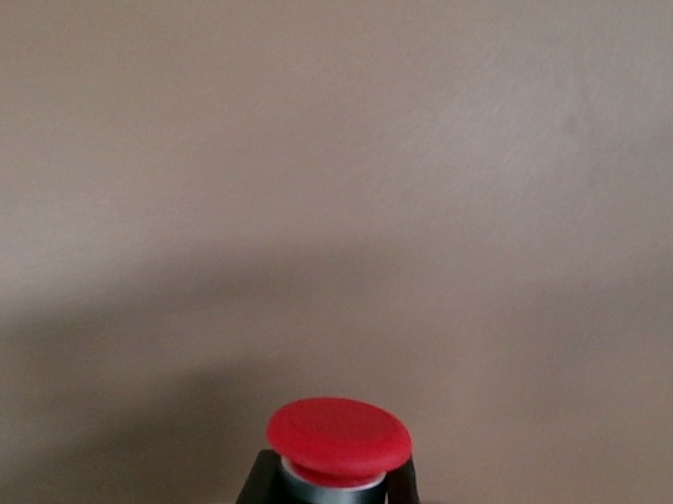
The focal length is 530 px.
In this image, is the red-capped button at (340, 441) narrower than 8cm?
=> yes
